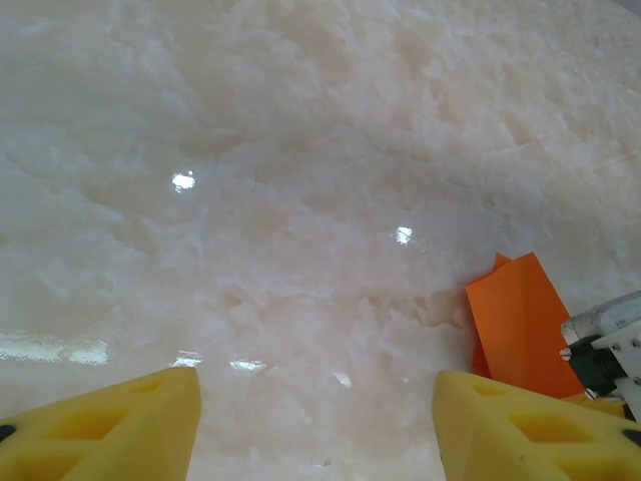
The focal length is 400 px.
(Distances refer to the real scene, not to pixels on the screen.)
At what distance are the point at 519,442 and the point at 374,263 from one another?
0.697 feet

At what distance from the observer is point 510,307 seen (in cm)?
26.2

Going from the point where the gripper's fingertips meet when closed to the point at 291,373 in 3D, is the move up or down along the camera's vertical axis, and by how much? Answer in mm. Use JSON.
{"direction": "down", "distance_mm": 43}

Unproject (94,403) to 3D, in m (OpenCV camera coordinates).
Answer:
(-0.041, 0.030, 0.072)

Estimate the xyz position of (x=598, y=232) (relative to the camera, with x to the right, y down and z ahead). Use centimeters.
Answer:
(27.3, -1.0, 37.5)

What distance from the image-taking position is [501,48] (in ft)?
1.25

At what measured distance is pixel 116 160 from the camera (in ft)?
0.73

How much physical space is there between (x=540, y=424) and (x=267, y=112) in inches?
9.53

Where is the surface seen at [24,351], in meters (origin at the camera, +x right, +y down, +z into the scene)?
(-0.140, 0.052, 0.188)

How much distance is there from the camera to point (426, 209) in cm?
30.0

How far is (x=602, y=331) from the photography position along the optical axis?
16.7 centimetres

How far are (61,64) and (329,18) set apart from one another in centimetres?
19.2

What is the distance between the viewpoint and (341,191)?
275 mm

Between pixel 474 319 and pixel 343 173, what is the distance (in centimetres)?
13.7

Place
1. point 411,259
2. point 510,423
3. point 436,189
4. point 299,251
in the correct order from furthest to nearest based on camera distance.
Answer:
point 436,189, point 411,259, point 299,251, point 510,423

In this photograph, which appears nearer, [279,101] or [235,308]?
[235,308]

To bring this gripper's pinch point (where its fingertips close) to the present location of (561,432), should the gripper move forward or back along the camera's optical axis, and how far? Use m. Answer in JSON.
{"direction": "back", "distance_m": 0.024}

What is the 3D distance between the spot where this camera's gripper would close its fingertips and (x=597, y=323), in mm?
142

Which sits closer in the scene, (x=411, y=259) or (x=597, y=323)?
(x=597, y=323)

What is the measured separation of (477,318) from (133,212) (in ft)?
0.76

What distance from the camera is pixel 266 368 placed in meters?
0.23

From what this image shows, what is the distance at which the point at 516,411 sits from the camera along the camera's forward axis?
0.234ft

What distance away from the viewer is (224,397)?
218mm

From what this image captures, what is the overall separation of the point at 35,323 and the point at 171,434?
0.16 m

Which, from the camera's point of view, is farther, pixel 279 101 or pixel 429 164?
pixel 429 164

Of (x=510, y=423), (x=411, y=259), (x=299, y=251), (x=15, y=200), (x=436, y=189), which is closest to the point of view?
(x=510, y=423)

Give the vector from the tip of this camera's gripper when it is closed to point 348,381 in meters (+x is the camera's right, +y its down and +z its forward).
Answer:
(0.020, 0.052, 0.153)
